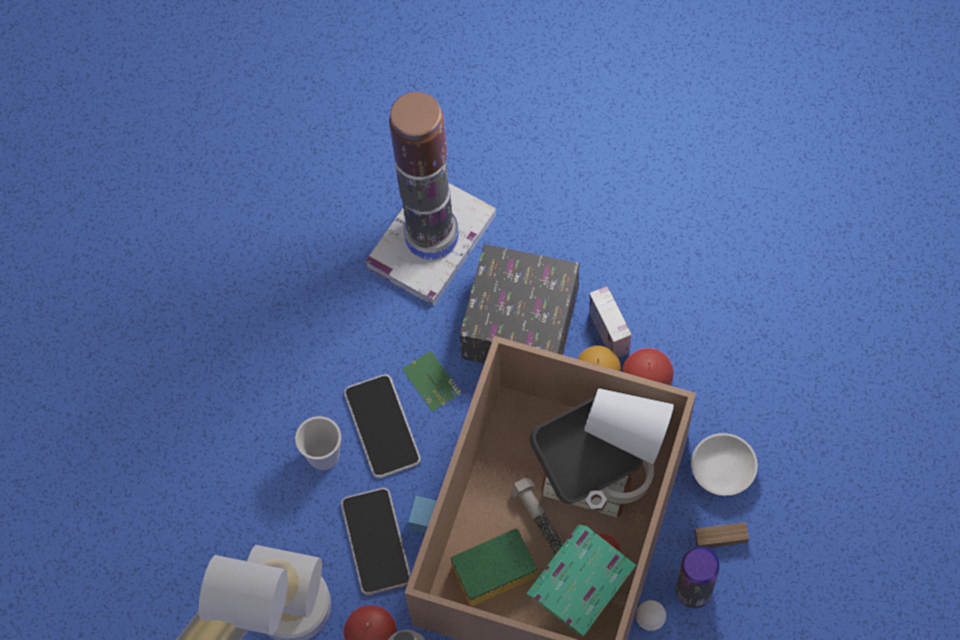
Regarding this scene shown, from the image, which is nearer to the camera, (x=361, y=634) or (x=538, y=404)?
(x=361, y=634)

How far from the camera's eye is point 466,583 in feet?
8.953

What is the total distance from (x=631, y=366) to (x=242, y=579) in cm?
73.6

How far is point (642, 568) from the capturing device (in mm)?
2597

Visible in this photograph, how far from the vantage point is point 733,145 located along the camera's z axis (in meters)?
3.053

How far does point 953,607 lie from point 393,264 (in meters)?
0.981

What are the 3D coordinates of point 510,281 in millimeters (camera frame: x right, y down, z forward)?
(46, -58, 2865)

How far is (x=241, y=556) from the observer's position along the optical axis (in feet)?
9.187

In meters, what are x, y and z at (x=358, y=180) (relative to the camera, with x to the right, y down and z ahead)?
(-0.195, -0.223, 3.049)

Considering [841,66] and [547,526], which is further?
[841,66]

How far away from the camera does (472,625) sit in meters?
2.637

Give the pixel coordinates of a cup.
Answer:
(629,422)

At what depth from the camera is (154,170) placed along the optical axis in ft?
10.068

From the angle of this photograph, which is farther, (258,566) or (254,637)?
(254,637)

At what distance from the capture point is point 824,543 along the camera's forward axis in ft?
9.118

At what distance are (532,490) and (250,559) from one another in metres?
0.449

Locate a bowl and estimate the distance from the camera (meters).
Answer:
[724,464], 2.829 meters

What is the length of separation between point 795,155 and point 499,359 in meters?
0.623

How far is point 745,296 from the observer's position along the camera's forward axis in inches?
115.91
